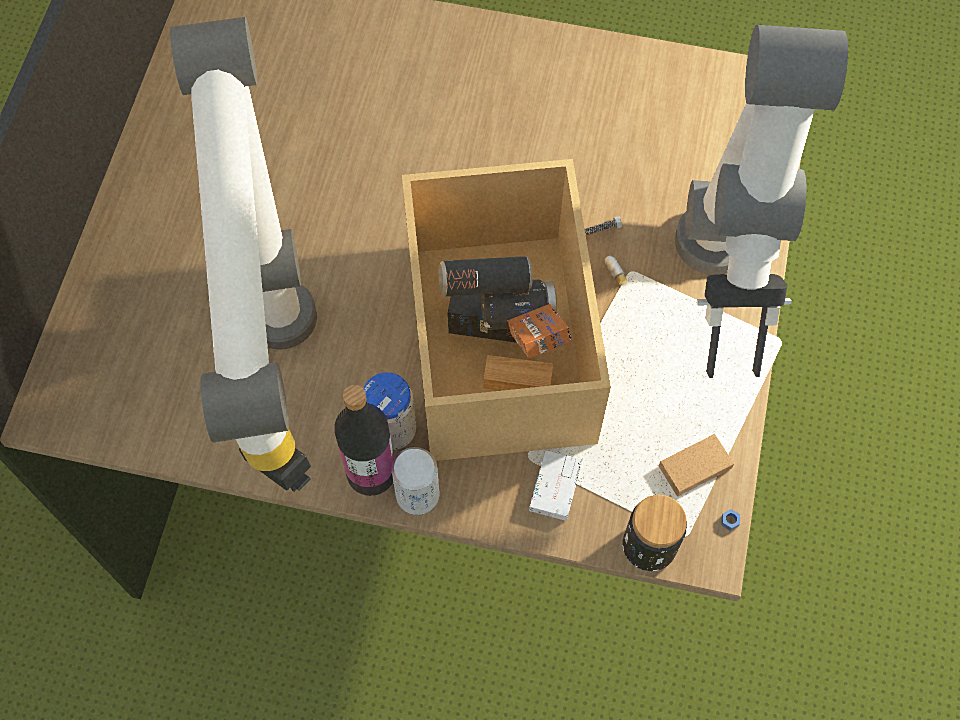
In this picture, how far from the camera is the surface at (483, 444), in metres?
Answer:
1.97
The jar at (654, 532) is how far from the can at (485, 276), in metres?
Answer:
0.44
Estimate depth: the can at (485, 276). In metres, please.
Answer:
1.92
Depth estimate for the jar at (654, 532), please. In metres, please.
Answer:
1.83
